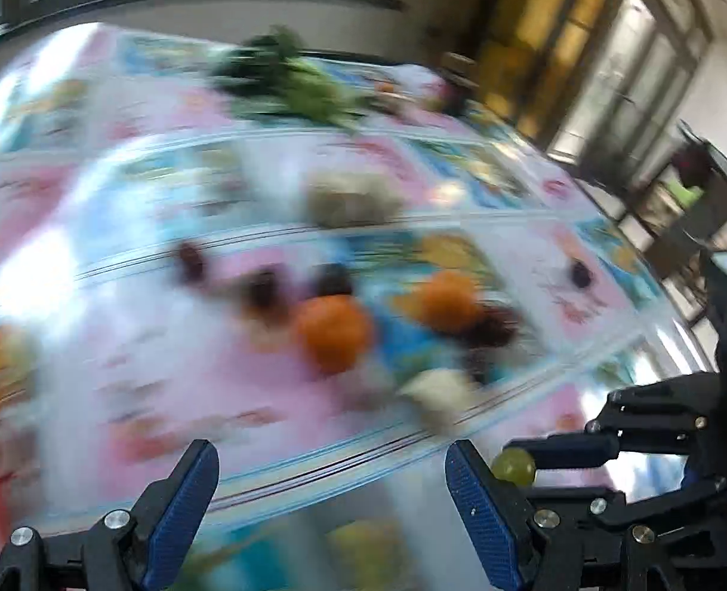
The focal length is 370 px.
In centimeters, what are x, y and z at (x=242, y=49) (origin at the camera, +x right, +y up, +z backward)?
(-14.6, 32.8, -38.4)

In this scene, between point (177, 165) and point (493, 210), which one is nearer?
point (177, 165)

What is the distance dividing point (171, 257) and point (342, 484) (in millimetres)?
159

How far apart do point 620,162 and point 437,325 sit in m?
3.458

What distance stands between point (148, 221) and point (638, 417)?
1.013 feet

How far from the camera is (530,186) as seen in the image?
15.52 inches

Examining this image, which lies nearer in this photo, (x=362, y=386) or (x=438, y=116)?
(x=362, y=386)

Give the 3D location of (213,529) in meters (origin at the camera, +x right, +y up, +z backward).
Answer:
(-0.059, -0.092, -0.116)

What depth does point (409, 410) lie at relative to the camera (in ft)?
0.575

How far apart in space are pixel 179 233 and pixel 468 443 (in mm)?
202

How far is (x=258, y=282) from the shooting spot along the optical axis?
183 mm

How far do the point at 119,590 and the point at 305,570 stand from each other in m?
0.099

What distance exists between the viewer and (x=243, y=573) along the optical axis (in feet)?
0.353

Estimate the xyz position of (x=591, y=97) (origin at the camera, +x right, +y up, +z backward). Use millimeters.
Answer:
(1723, 1544, -2089)

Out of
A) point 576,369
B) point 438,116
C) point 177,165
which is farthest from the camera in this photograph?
point 438,116

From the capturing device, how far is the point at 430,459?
6.35 inches

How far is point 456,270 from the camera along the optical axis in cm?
25.4

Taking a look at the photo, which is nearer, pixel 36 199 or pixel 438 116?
pixel 36 199

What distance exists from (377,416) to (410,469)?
3.0cm

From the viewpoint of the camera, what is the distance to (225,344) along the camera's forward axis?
172 mm

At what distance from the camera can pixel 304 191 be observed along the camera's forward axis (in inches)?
9.06

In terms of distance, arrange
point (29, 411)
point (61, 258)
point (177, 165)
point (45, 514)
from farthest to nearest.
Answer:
point (177, 165)
point (61, 258)
point (29, 411)
point (45, 514)

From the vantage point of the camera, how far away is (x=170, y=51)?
0.368m
